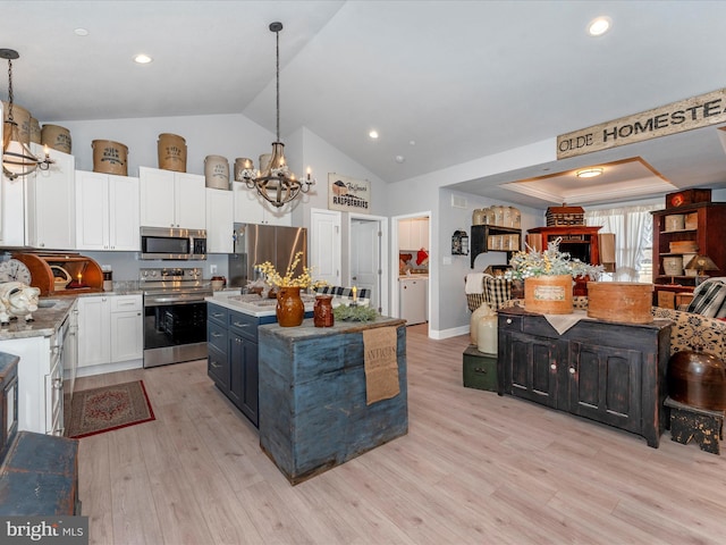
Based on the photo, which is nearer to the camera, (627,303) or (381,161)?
(627,303)

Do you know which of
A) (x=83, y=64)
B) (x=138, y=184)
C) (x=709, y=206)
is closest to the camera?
(x=83, y=64)

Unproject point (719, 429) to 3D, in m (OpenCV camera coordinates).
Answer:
(2.37, 1.05, 2.28)

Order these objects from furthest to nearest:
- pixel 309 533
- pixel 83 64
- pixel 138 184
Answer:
pixel 138 184 > pixel 83 64 > pixel 309 533

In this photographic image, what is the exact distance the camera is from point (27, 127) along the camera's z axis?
329 cm

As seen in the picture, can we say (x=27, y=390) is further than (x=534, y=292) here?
No

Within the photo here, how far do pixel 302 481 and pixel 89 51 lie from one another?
3.64 meters

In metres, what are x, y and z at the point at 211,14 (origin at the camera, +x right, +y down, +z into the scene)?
(-1.17, -2.00, 2.65)

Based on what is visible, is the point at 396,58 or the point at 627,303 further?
the point at 396,58

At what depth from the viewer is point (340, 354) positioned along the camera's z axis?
2066 mm

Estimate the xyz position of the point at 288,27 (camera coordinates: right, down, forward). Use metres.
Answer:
(-0.69, -2.27, 3.18)

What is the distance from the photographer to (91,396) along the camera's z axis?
3275 mm

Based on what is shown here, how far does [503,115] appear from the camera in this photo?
3.89m

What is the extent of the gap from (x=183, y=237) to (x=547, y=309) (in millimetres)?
4280

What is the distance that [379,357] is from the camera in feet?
7.30

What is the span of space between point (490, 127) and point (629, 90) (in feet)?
4.42

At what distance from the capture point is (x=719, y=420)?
2270mm

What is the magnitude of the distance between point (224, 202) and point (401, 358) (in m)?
3.66

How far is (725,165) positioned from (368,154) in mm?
4704

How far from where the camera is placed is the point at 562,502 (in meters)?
1.83

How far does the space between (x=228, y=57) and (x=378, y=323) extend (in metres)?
3.10

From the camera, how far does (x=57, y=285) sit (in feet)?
11.8

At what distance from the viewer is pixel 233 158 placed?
5.34 meters
